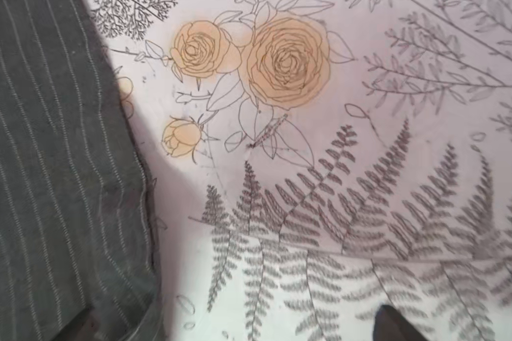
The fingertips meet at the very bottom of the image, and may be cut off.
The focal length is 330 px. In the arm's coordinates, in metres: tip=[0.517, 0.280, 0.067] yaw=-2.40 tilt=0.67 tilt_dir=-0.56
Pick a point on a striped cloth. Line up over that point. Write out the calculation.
Striped cloth: at (27, 233)
Where the gripper would land: (256, 287)
Error right in the image ≈ -0.108 m
Error up in the image ≈ 0.019 m
Image right, in the arm's axes = (cos(yaw), sin(yaw)) = (cos(-2.40), sin(-2.40)) = (-0.737, -0.675)
Image up, in the arm's axes = (-sin(yaw), cos(yaw)) = (0.675, -0.737)
Move = error right * image right + error up * image up = -0.108 * (-0.737, -0.675) + 0.019 * (0.675, -0.737) = (0.092, 0.059) m
Target = tip + move = (0.517, 0.280) + (0.092, 0.059) = (0.609, 0.339) m
Length of the move = sqrt(0.092^2 + 0.059^2) = 0.109 m
Lined up already (within 0.02 m)? 0.109 >= 0.02, so no
